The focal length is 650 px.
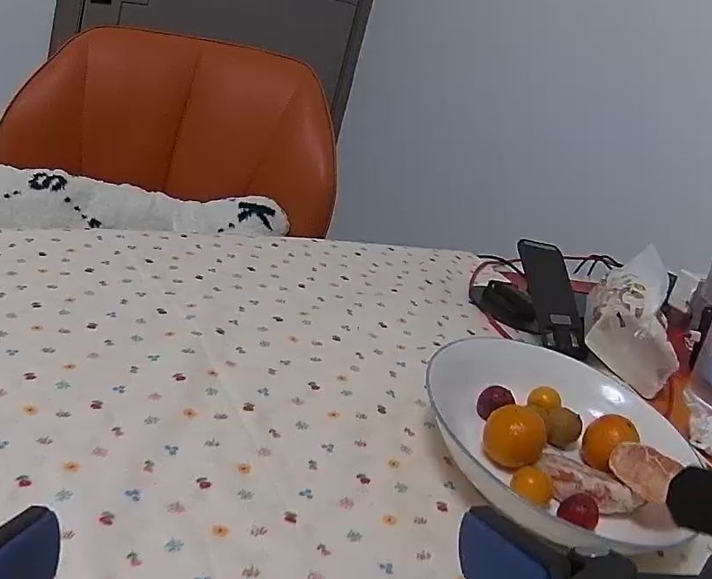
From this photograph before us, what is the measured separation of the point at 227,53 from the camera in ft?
2.92

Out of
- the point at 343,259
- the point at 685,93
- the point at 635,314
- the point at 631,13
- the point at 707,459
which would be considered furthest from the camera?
the point at 631,13

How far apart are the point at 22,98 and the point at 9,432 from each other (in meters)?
0.65

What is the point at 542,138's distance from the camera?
1292mm

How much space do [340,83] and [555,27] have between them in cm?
81.1

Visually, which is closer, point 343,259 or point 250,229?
point 343,259

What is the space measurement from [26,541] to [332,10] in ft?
6.18

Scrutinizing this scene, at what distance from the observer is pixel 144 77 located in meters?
0.85

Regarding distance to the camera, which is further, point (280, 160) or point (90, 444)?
point (280, 160)

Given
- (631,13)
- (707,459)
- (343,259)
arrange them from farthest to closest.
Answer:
(631,13), (343,259), (707,459)

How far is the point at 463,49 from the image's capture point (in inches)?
58.67

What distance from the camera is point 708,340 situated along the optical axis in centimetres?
56.0

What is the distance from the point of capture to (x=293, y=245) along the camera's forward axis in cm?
62.7

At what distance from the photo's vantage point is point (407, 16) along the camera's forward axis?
5.502 ft

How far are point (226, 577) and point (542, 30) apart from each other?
1311 mm

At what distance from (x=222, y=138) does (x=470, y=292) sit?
0.43 metres

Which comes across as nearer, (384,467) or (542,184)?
(384,467)

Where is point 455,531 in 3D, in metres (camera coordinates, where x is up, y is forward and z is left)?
(-0.125, 0.320, -0.055)

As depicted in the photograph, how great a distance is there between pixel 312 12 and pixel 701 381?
1.55m

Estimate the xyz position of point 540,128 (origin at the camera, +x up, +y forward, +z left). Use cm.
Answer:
(34.0, 129.3, -39.2)

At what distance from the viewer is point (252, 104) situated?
86.4 centimetres

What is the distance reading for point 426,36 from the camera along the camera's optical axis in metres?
1.61

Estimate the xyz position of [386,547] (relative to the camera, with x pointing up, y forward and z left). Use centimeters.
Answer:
(-12.3, 29.6, -1.7)
